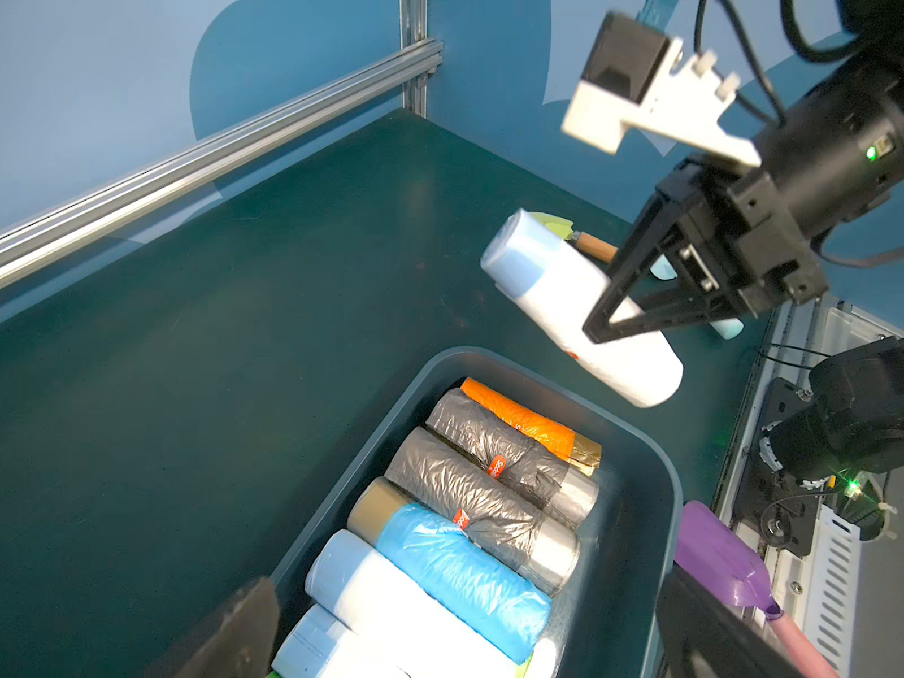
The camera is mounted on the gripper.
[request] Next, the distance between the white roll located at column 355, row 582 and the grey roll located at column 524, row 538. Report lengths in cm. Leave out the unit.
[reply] 11.8
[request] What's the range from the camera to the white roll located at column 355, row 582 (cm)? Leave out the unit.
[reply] 25.2
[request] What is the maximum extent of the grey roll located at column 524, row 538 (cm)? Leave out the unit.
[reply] 14.8
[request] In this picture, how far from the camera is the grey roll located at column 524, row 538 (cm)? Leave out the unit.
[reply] 27.1
